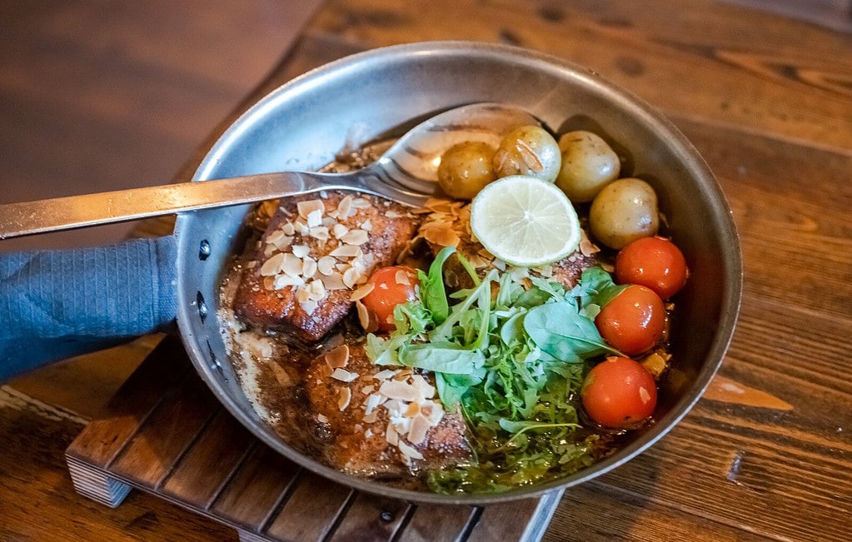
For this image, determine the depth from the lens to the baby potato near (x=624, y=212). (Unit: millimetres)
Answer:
Looks like 481 millimetres.
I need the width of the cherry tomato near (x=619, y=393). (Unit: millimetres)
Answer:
Around 31 millimetres, I'd say.
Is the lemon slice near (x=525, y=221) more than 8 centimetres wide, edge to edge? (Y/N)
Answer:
N.
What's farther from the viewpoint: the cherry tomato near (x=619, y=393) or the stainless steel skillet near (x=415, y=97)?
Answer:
The stainless steel skillet lies farther out.
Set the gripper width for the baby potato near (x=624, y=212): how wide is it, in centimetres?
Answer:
Probably around 3.4 centimetres.
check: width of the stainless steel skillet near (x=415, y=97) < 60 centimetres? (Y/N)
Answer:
Y.
